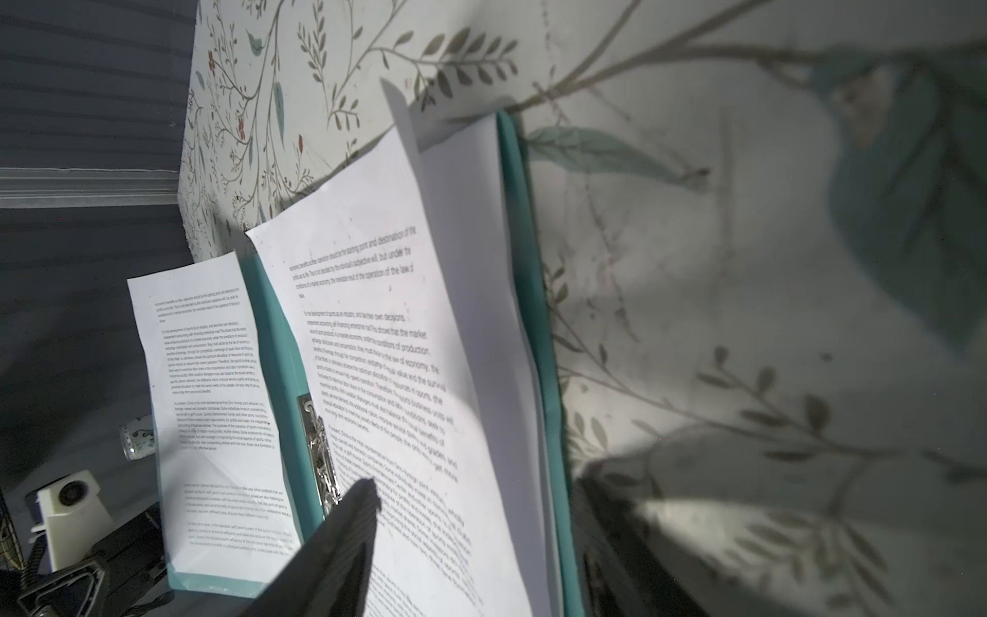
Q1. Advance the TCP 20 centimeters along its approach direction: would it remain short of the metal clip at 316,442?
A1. No

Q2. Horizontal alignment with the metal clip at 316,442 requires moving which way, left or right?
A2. left

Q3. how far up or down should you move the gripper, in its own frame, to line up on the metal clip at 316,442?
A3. Down by 11.2 centimeters

